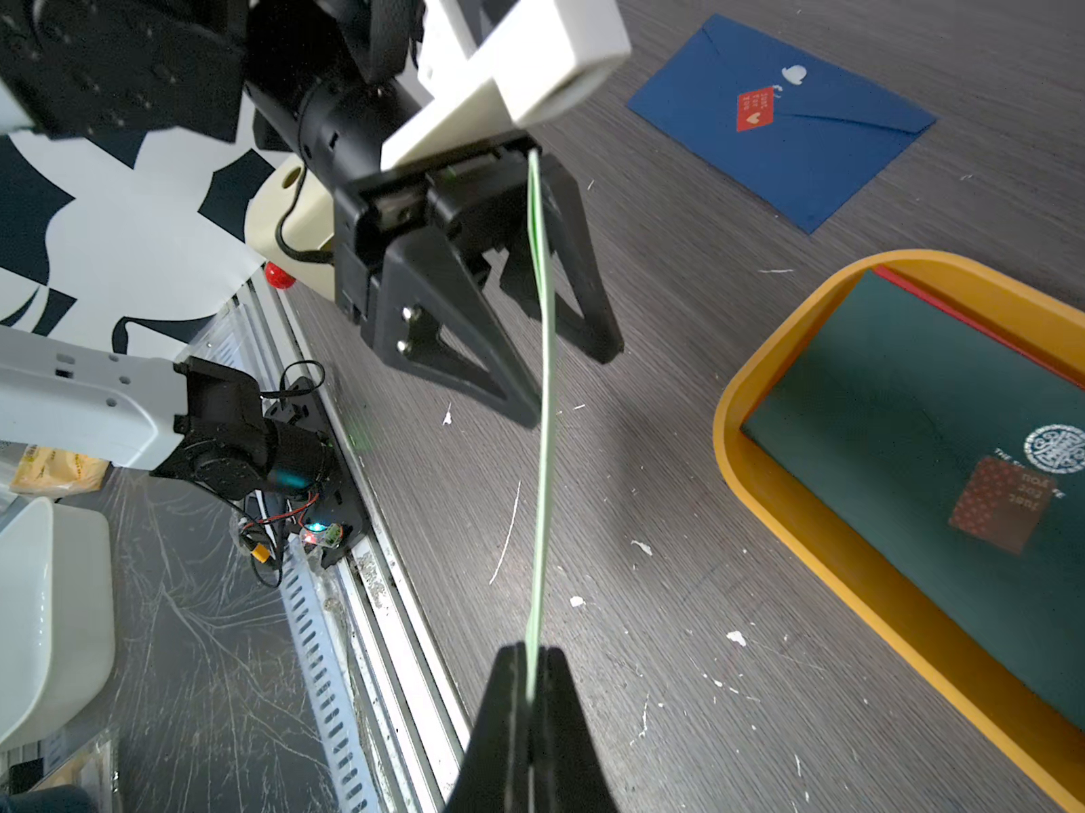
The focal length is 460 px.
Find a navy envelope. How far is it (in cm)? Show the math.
Location: (795, 140)
Edge pixels: (733, 179), (818, 58)
Size in pixels = sqrt((818 - 733)^2 + (179 - 58)^2) = 148 px
Physical size ≈ 11.4 cm
Distance = focal length * physical size / size in pixels = 460 * 11.4 / 148 = 35.4 cm
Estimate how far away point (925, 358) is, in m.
0.233
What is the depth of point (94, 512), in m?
0.606
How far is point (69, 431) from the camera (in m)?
0.291
